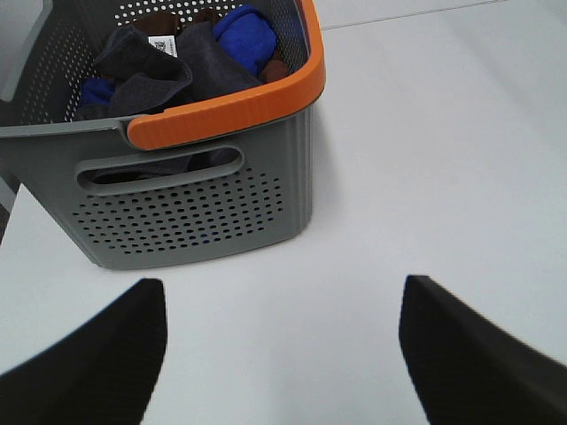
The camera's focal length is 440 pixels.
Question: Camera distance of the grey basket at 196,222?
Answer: 375mm

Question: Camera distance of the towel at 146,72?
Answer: 440mm

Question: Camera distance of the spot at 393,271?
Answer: 408mm

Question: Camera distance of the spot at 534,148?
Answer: 497mm

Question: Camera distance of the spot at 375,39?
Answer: 678mm

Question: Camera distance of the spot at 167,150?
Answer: 303mm

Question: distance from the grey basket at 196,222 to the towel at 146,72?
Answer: 172mm

